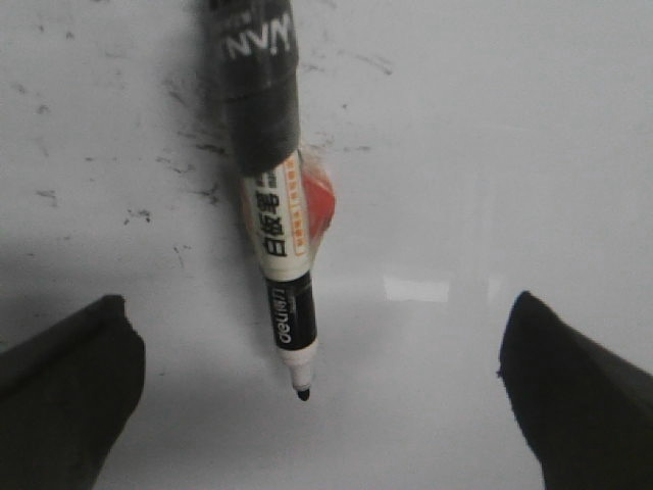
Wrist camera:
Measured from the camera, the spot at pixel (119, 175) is 0.162 m away.
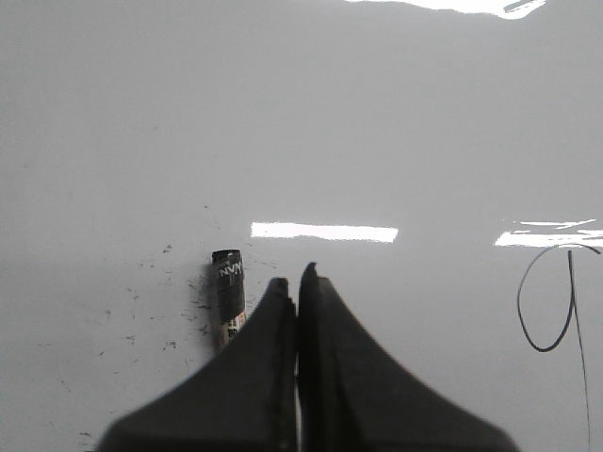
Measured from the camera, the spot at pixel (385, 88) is 0.380 m away.
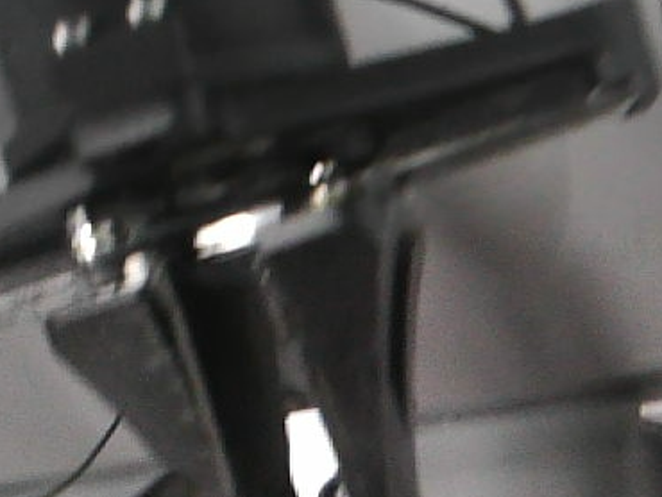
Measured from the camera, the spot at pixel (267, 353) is 0.180 m away.
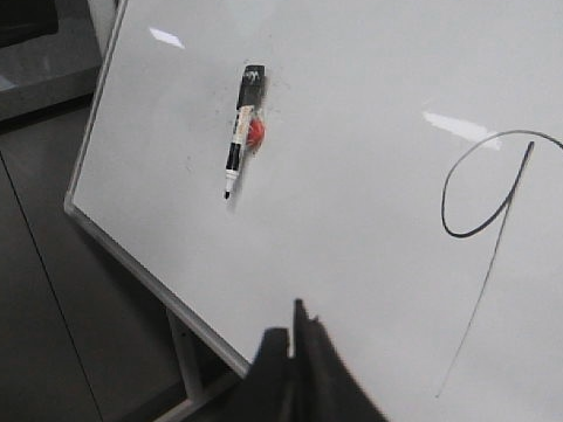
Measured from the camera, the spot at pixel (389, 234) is 0.485 m away.
